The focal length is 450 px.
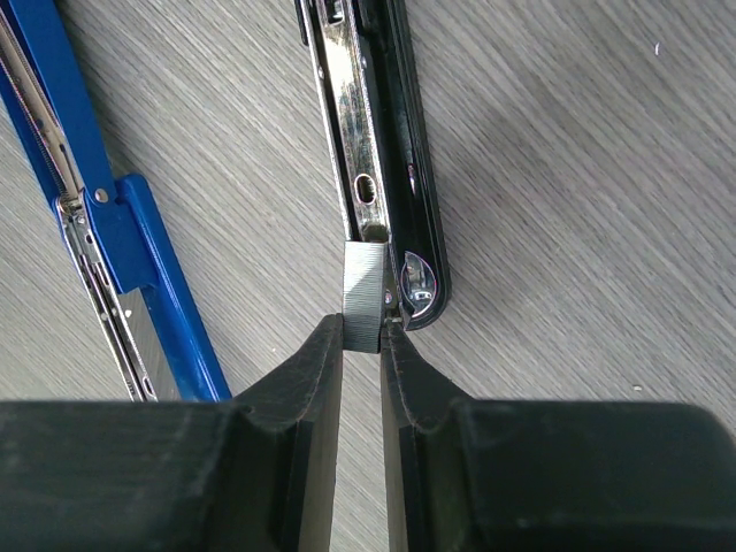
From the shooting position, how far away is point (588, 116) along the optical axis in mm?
143

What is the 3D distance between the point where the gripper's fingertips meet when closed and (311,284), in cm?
5.2

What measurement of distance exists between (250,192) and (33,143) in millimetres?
89

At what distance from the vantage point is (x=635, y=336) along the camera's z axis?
0.163 meters

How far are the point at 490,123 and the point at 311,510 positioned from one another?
130 millimetres

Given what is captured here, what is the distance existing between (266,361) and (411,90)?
0.454ft

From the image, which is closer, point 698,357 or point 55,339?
point 698,357

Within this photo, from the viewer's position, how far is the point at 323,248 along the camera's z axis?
0.612 ft

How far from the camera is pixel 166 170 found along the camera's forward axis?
0.195 m

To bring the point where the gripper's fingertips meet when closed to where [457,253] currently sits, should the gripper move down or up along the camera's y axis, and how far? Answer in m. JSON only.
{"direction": "up", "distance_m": 0.026}

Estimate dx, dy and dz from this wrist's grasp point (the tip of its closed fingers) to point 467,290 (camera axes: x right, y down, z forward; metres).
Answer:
(0.041, -0.012, 0.026)

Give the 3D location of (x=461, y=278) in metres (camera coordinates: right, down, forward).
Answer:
(0.035, 0.001, 0.174)

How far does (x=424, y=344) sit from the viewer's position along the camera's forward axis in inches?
7.43

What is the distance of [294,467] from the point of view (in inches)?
2.23

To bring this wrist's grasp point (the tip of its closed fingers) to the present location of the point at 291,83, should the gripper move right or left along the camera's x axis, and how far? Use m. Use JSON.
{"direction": "left", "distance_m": 0.026}

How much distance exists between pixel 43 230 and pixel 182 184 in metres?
0.093

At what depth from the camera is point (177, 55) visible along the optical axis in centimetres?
17.5

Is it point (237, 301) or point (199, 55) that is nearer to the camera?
point (199, 55)

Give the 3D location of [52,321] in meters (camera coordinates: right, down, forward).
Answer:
(-0.178, 0.026, 0.250)

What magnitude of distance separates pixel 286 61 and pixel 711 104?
0.139 m

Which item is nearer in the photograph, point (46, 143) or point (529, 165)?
point (529, 165)

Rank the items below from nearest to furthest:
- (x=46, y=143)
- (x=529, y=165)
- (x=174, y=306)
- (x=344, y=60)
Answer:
1. (x=344, y=60)
2. (x=529, y=165)
3. (x=46, y=143)
4. (x=174, y=306)

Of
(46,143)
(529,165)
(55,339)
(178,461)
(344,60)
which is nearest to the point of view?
(178,461)

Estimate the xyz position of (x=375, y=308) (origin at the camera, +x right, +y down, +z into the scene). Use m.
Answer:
(0.002, 0.010, 0.138)

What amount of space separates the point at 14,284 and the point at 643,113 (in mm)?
309

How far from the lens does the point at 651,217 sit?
148 mm

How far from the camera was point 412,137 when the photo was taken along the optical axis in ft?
0.477
